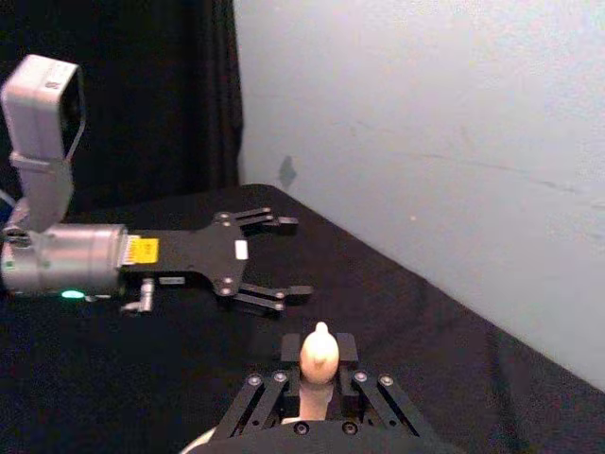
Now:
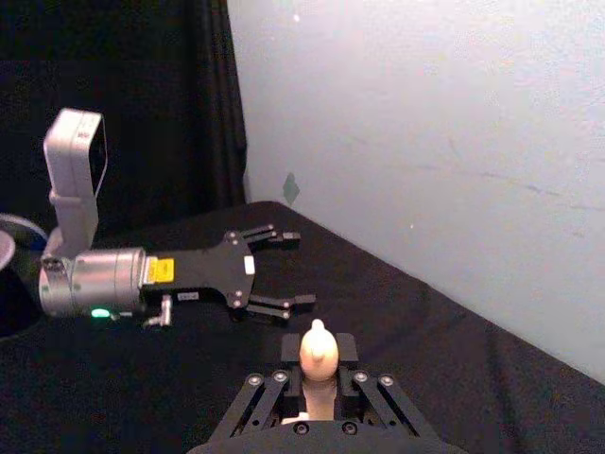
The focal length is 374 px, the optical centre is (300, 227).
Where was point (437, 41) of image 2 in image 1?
[455, 18]
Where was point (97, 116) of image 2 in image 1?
[72, 66]
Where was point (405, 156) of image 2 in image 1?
[411, 143]
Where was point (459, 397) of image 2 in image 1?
[457, 400]
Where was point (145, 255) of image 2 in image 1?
[125, 233]
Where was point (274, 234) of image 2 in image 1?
[269, 217]
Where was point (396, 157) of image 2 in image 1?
[401, 143]
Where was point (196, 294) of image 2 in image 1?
[181, 279]
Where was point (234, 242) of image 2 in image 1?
[226, 224]
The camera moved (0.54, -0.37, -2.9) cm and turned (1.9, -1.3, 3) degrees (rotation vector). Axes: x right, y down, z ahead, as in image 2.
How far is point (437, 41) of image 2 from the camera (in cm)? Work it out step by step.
Match in image 1: (455, 18)
Lens distortion: small
With the camera's turn undone = (455, 18) rotated by (-1.9, 1.3, -3) degrees = (451, 24)
Parallax in y = 24 - 41 = -17 px
Pixels from centre = 24 - 227 = -203 px
Depth = (focal length * move down - pixels from centre * move ahead) / parallax = (374 * (-0.37) - (-203) * (-2.9)) / (-17) = (-138.38 - 588.7) / (-17) = -727.08 / (-17) = 42.8 cm
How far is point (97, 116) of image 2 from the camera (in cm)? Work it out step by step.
Match in image 1: (72, 66)
Lens distortion: small
With the camera's turn undone = (72, 66) rotated by (-1.9, 1.3, -3) degrees = (79, 94)
Parallax in y = 94 - 116 = -22 px
Pixels from centre = 94 - 227 = -133 px
Depth = (focal length * move down - pixels from centre * move ahead) / parallax = (374 * (-0.37) - (-133) * (-2.9)) / (-22) = (-138.38 - 385.7) / (-22) = -524.08 / (-22) = 23.8 cm
